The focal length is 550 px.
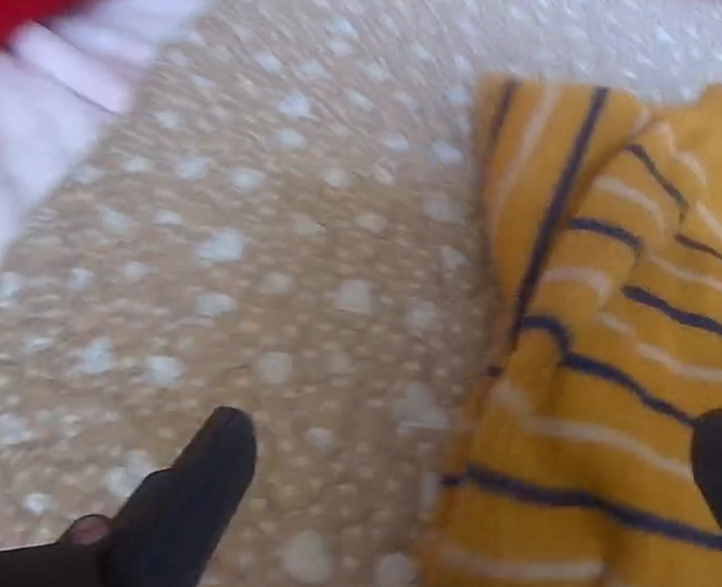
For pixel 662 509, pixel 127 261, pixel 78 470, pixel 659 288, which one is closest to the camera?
pixel 662 509

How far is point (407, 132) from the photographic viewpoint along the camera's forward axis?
26.9 centimetres

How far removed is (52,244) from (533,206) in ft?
0.658

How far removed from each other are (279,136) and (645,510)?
22.2 centimetres

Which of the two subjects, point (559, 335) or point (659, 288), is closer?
point (559, 335)

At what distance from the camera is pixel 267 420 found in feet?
0.579

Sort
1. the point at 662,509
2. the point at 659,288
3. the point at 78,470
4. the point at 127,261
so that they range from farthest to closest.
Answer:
the point at 127,261, the point at 659,288, the point at 78,470, the point at 662,509

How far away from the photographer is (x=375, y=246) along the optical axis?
8.81 inches

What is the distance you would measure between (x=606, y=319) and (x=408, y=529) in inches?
3.76

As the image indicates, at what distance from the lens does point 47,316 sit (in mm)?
188

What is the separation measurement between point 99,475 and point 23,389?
46 mm

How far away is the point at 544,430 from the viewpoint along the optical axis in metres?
0.149

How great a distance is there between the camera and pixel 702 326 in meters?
0.172

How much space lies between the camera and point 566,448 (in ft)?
0.479

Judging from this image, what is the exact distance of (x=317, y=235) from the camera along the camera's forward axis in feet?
0.735

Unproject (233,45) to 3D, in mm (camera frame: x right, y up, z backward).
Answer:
(-82, 145, -298)

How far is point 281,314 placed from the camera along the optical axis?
201mm

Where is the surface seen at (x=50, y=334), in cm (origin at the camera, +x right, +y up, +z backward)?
(-12.0, -1.7, -18.4)

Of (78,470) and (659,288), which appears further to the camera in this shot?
(659,288)

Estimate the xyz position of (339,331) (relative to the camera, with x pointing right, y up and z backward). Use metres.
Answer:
(-0.008, -0.014, -0.199)

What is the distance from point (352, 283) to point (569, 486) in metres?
0.111

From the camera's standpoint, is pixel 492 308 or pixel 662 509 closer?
pixel 662 509

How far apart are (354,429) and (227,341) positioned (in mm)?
55
